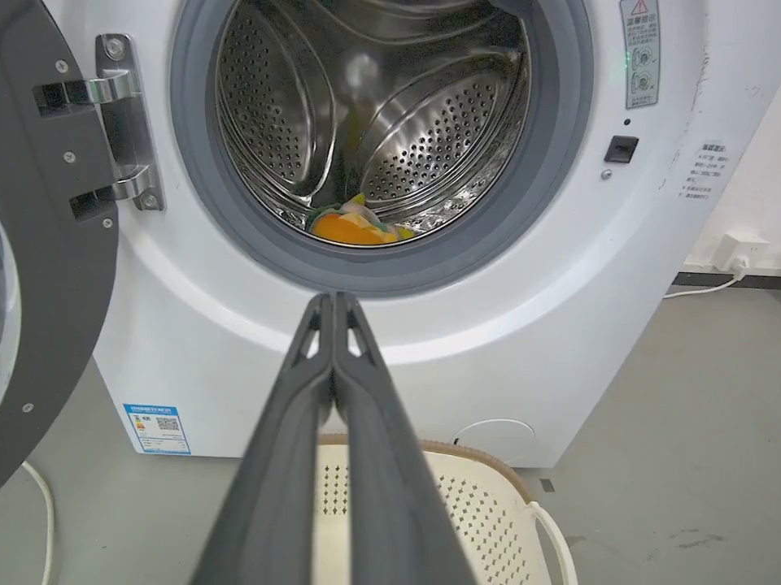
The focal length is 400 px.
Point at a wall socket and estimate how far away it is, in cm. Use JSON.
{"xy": [739, 244], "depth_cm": 93.2}
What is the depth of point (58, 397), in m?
0.324
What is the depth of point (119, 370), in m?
0.468
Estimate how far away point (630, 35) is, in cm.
28.2
